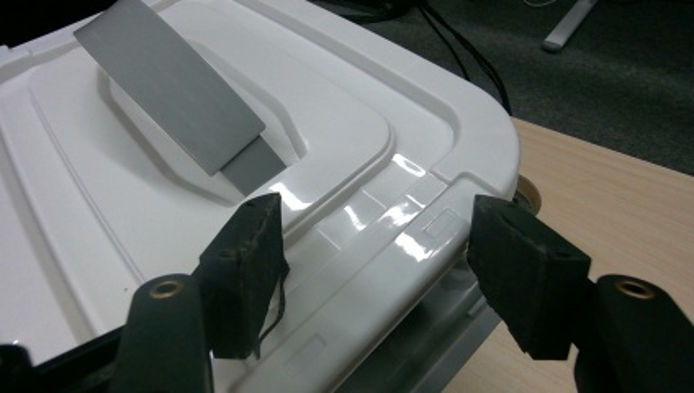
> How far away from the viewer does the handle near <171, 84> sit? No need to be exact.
Along the camera's viewing axis, the handle near <171, 84> is 14 centimeters out.
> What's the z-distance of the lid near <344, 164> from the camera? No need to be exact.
The distance between the lens and the lid near <344, 164> is 12 centimeters.
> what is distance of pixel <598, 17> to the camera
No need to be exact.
From where the picture was taken, pixel <598, 17> is about 143 centimeters away.
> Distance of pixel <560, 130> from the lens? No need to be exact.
Pixel <560, 130> lies at roughly 111 centimeters from the camera.
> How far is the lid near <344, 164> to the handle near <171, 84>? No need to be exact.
A straight line from the lid near <344, 164> to the handle near <171, 84> would be 7 centimeters long.
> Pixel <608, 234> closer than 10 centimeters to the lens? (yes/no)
no
